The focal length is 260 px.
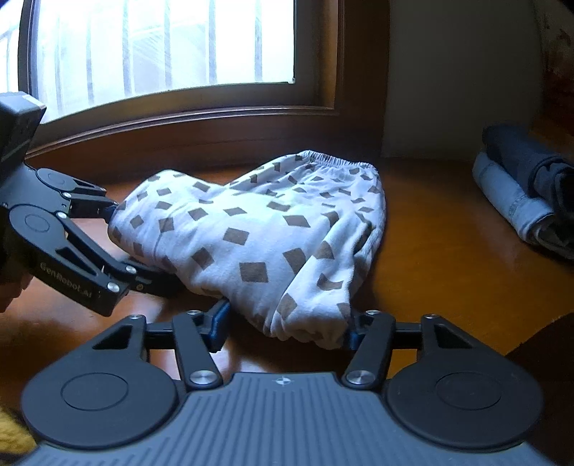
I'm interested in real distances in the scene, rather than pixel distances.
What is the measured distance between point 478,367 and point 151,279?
0.187 metres

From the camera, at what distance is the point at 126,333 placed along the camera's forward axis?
0.076 meters

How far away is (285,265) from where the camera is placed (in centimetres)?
14.3

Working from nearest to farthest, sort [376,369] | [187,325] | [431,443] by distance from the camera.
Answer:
[431,443] → [376,369] → [187,325]

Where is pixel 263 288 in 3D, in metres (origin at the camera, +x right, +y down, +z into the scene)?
(-0.012, 0.026, 0.141)

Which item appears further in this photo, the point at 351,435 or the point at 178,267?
the point at 178,267

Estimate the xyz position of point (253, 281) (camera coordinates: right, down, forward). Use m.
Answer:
(-0.018, 0.022, 0.143)

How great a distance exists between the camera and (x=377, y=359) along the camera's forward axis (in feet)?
0.213

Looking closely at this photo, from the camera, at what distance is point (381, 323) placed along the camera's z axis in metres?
0.087

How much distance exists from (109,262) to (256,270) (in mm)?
93

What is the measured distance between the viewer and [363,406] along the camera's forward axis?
0.047 metres

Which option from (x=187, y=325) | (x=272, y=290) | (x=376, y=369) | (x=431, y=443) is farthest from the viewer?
(x=272, y=290)

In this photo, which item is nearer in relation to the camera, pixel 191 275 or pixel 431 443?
pixel 431 443

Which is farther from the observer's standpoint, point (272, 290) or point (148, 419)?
point (272, 290)

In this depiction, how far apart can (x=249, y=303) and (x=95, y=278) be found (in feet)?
0.290

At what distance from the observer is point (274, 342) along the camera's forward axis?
0.163 meters

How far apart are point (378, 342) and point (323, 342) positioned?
1.82 inches

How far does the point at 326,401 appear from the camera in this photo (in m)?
0.050

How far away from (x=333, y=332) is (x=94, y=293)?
0.127m

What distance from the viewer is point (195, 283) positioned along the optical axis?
0.157 metres

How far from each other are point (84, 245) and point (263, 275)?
0.116m

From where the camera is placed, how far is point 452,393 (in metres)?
0.045

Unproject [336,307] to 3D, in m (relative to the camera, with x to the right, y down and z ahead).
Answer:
(0.021, 0.028, 0.110)
